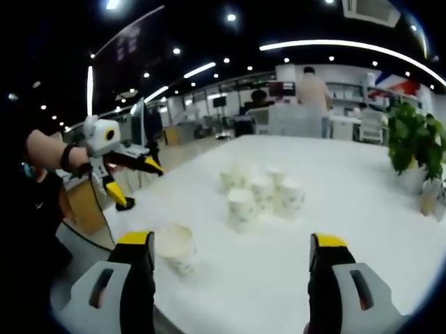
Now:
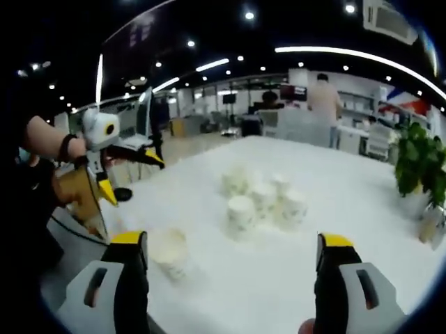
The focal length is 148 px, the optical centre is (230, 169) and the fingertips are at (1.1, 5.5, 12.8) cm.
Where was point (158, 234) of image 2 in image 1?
[164, 230]
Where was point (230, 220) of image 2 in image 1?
[231, 212]
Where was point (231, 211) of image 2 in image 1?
[232, 203]
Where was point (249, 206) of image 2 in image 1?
[248, 197]
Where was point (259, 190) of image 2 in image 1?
[257, 182]
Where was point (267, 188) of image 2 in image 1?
[264, 179]
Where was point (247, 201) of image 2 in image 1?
[246, 193]
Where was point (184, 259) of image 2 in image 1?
[191, 253]
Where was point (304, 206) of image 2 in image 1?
[302, 192]
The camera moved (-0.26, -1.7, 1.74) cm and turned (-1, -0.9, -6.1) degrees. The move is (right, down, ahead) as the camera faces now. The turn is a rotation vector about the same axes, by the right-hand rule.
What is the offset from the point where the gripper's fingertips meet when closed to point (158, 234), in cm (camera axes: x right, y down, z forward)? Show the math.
Same point in image 1: (164, 230)
Lens distortion: too large to triangulate
Depth ≈ 20.5 cm
Right of the camera ≈ -11.8 cm
Down from the camera ≈ 10.6 cm
Offset = (right, down, depth) - fingertips = (-11.8, 10.6, 20.5) - (1.1, 5.5, 12.8) = (-12.9, 5.1, 7.7) cm
If I closed now, would that point be between the fingertips? no
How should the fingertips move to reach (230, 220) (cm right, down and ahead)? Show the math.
Same point in image 1: (231, 212)
Lens distortion: small
With the camera's turn undone = (231, 212) rotated by (1, 0.9, 6.1) degrees = (229, 209)
Parallax in y = 209 - 220 = -11 px
Pixels from centre = 209 - 169 = 40 px
Depth = (focal length × move down - pixels from centre × move ahead) / parallax = (148 × (-1.7) - 40 × 1.74) / (-11) = (-251.6 - 69.6) / (-11) = -321.2 / (-11) = 29.2 cm
Right of the camera ≈ 0.0 cm
Down from the camera ≈ 10.5 cm
Offset = (right, down, depth) - fingertips = (0.0, 10.5, 29.2) - (1.1, 5.5, 12.8) = (-1.1, 5.0, 16.4) cm
If I closed now, would that point be between the fingertips? no
